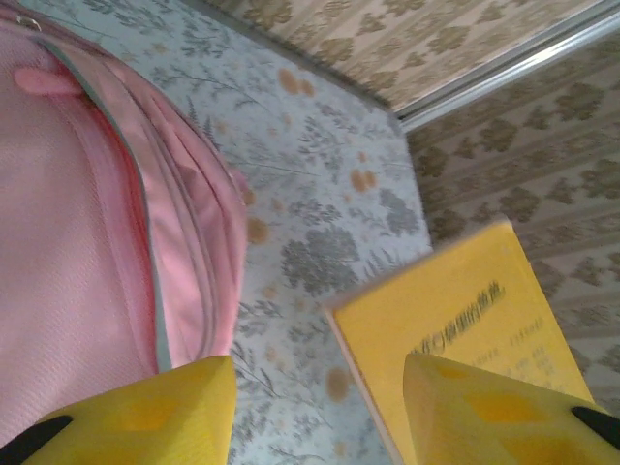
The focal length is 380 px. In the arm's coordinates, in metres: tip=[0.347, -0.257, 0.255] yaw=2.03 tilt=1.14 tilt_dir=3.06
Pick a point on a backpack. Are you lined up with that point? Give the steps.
Backpack: at (123, 241)
Spot straight below the gripper: (45, 397)
Gap right in the image ≈ -0.007 m (as if seen from straight overhead; perspective puts the point's pixel right of the landing spot)
Gap up in the image ≈ 0.075 m
Image right, in the arm's axes = (cos(yaw), sin(yaw)) = (cos(2.03), sin(2.03)) = (-0.443, 0.896)
Image up, in the arm's axes = (-sin(yaw), cos(yaw)) = (-0.896, -0.443)
Move = gap right * image right + gap up * image up = -0.007 * (-0.443, 0.896) + 0.075 * (-0.896, -0.443) = (-0.064, -0.039) m
Goal = tip + move = (0.347, -0.257) + (-0.064, -0.039) = (0.283, -0.296) m
Length of the move = sqrt((-0.064)^2 + (-0.039)^2) = 0.075 m
Lined up (within 0.02 m)? 0.075 >= 0.02, so no
